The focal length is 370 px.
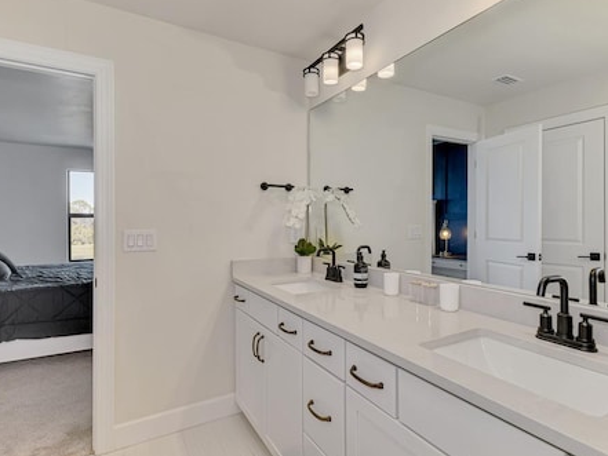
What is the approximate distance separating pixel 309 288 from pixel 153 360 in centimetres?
100

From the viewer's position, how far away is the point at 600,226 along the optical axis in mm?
1164

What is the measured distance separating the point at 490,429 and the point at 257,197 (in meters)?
1.97

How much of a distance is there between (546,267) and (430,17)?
121cm

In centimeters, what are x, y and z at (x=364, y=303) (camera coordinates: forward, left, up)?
(167, -27, -34)

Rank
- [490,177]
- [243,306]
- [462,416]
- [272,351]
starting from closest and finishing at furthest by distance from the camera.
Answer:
[462,416]
[490,177]
[272,351]
[243,306]

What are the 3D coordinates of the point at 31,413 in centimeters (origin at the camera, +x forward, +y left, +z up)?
(248, 176, -120)

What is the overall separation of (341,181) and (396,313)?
1.18m

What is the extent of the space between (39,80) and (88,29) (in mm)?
1801

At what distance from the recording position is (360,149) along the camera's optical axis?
2.35 meters

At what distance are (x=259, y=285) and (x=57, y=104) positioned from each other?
11.6 feet

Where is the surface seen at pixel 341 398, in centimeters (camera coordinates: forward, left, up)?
(129, -13, -59)

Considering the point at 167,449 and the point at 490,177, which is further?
the point at 167,449

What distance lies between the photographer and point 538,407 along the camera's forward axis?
729mm

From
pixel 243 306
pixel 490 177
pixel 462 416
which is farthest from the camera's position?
pixel 243 306

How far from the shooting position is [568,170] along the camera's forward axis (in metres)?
1.25

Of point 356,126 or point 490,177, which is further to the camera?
point 356,126

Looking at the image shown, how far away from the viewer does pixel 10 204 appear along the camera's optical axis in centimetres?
603

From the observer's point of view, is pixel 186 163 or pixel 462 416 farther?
pixel 186 163

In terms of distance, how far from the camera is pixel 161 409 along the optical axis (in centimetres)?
224

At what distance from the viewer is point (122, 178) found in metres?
2.12

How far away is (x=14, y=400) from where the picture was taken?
8.74ft

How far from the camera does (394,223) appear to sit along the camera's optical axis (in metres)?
2.09
